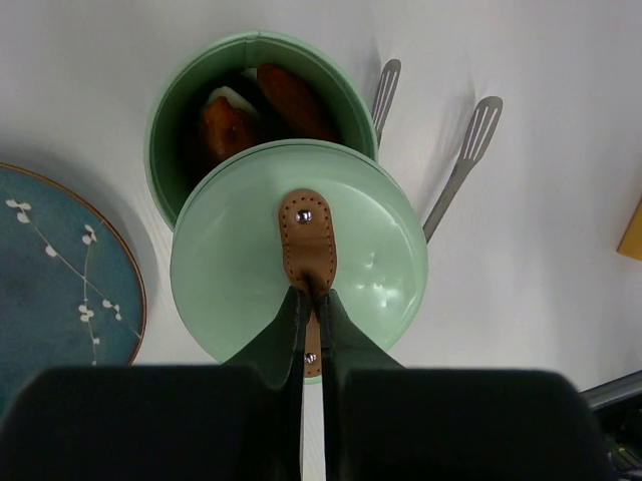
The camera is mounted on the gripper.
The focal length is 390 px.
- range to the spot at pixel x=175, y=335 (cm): 34.9
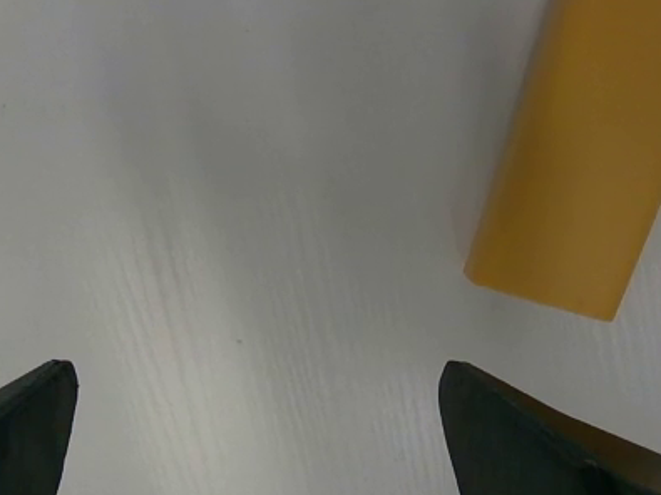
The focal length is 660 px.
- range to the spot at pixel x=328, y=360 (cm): 26.5
